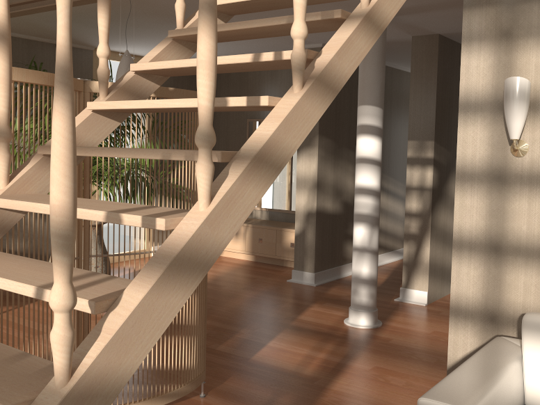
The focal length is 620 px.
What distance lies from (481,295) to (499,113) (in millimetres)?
873

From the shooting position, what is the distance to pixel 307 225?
6242 mm

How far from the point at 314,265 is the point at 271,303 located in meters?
0.91

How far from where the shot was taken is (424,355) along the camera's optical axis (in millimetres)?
4163

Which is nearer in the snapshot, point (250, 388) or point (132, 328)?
point (132, 328)

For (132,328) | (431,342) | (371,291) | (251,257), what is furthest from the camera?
(251,257)

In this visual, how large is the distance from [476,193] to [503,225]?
0.64 feet

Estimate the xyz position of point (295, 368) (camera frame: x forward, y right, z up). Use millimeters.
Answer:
(3873, 159, -1034)

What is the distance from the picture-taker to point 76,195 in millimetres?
1256

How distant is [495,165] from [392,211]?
15.6 feet

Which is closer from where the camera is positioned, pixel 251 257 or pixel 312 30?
pixel 312 30

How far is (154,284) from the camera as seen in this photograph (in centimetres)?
144

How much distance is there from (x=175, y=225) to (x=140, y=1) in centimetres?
333

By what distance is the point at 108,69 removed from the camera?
2.44m

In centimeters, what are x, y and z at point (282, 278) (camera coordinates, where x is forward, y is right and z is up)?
(654, 14, -80)

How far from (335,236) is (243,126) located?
2263 mm

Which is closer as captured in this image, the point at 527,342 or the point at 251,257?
the point at 527,342

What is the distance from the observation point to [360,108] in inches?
186

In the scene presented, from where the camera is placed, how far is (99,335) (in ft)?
4.47

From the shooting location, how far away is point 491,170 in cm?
291

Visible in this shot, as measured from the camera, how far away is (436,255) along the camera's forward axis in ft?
18.5

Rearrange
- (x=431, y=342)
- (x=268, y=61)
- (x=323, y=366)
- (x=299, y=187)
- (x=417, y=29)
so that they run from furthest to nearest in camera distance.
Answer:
(x=299, y=187) > (x=417, y=29) > (x=431, y=342) > (x=323, y=366) > (x=268, y=61)

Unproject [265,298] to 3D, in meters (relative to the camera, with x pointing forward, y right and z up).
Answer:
(5.62, -0.04, -0.87)
